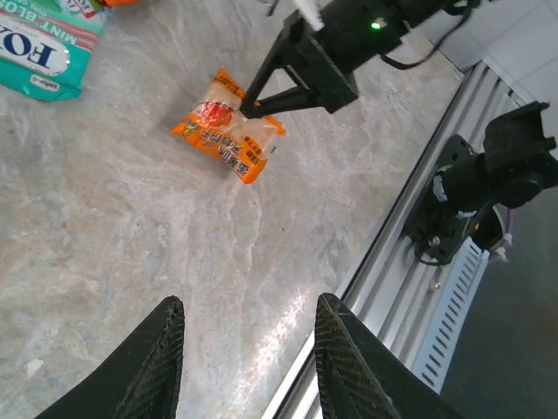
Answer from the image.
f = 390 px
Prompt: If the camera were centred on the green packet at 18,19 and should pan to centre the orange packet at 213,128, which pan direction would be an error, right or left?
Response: left

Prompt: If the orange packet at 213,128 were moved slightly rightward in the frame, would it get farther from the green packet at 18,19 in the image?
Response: yes

